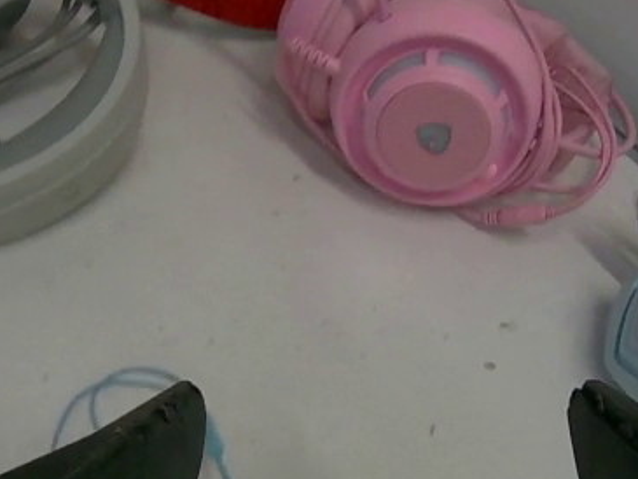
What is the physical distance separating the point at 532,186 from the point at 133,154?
0.199 meters

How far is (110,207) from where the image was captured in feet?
1.085

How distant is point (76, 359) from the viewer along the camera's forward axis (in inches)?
10.88

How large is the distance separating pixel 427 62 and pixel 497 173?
69 mm

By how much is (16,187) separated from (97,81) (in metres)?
0.060

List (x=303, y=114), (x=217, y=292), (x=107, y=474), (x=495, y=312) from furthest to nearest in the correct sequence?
(x=303, y=114) → (x=495, y=312) → (x=217, y=292) → (x=107, y=474)

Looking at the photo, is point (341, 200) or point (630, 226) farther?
point (630, 226)

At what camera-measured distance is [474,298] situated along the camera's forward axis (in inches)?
13.18

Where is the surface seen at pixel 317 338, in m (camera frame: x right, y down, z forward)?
(0.000, 0.044, 0.303)

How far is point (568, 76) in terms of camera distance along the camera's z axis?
424mm

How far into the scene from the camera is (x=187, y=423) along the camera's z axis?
0.138 metres

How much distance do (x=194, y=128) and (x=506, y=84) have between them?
0.539 ft

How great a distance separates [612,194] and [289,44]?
21.9cm

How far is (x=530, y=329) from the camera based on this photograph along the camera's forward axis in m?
0.328

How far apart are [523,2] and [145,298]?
1.331 feet

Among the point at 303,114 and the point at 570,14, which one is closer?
the point at 303,114

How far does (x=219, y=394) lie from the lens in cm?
27.7

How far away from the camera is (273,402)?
27.8 cm

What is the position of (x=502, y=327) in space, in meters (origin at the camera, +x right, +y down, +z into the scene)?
(0.089, 0.043, 0.326)

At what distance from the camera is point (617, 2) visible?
49.0 cm

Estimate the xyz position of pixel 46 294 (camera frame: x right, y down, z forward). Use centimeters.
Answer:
(-11.1, 2.3, 29.4)

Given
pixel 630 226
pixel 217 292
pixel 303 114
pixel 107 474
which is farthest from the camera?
pixel 630 226

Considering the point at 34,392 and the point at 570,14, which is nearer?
the point at 34,392
